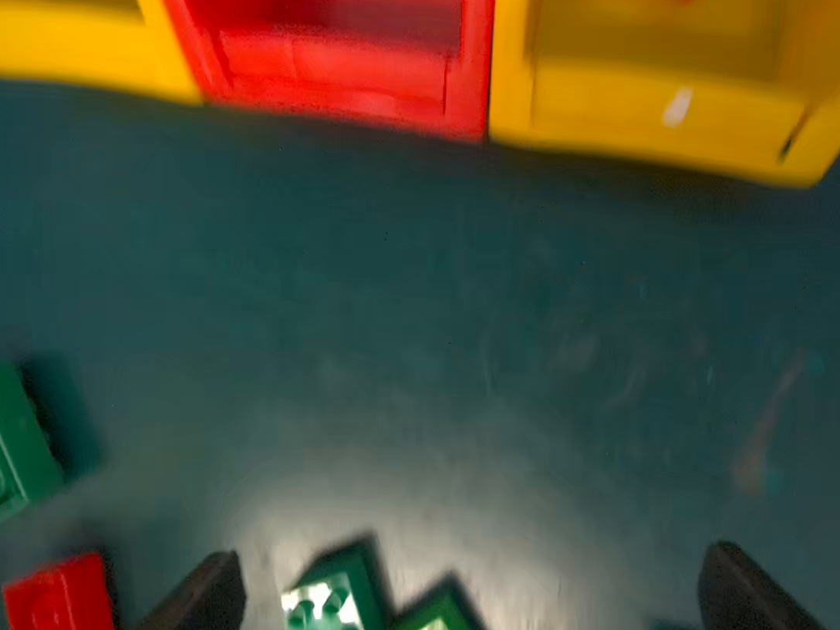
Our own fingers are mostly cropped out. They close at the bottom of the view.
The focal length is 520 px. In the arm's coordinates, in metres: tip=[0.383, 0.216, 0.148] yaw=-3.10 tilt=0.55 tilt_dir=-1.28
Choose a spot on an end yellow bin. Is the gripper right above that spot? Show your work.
End yellow bin: at (737, 119)
Going straight down, the gripper lands at: (493, 427)
Error right in the image: about 0.087 m
Error up in the image: about 0.106 m
Image right, in the arm's axes = (cos(yaw), sin(yaw)) = (cos(-3.10), sin(-3.10)) = (-0.999, -0.042)
Image up, in the arm's axes = (-sin(yaw), cos(yaw)) = (0.042, -0.999)
Move = error right * image right + error up * image up = 0.087 * (-0.999, -0.042) + 0.106 * (0.042, -0.999) = (-0.082, -0.110) m
Goal = tip + move = (0.383, 0.216) + (-0.082, -0.110) = (0.301, 0.106) m
Distance to move = sqrt((-0.082)^2 + (-0.110)^2) = 0.137 m
Lined up (within 0.02 m)? 0.137 >= 0.02, so no
